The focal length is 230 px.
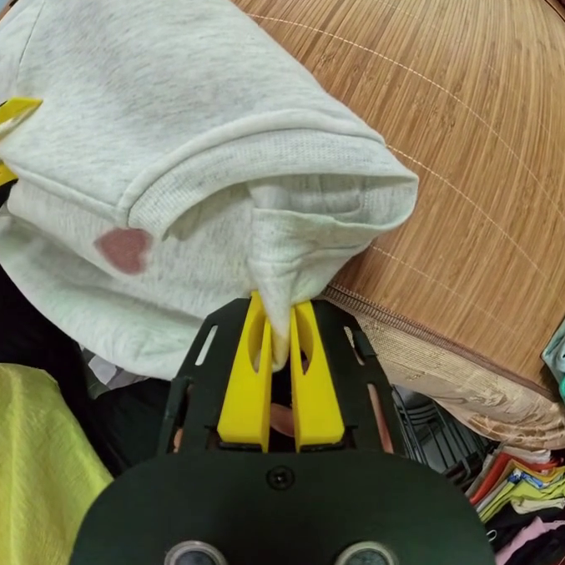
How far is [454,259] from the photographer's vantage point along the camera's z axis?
0.161m

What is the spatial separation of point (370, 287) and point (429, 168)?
10.2cm

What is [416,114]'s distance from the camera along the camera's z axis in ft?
0.428

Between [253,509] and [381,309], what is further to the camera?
[381,309]

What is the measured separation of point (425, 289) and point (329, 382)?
0.142m

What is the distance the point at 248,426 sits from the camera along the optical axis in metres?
0.059

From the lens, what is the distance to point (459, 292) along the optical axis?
16.9 cm

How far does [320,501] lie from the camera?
3.6cm

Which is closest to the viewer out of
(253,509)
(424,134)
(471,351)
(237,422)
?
(253,509)

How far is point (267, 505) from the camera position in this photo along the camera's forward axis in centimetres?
3.6

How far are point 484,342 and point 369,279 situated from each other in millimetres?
156

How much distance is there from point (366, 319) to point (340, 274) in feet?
0.148

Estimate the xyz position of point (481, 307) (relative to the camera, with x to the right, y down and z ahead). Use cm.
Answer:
(18.7, 2.0, 17.1)

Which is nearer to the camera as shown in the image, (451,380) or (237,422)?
(237,422)

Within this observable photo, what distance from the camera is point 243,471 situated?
0.140 ft

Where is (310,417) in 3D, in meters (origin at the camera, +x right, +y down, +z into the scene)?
(0.009, 0.040, 0.062)

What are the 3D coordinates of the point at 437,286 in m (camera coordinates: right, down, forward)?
(0.128, 0.002, 0.168)

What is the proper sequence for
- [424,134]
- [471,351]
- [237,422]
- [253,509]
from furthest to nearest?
[471,351]
[424,134]
[237,422]
[253,509]

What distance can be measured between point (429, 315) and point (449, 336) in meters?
0.037

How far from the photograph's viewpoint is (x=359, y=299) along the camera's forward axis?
0.174m

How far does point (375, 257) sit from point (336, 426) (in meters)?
0.132

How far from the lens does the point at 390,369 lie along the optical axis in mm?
199

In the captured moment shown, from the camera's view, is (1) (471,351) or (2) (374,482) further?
(1) (471,351)
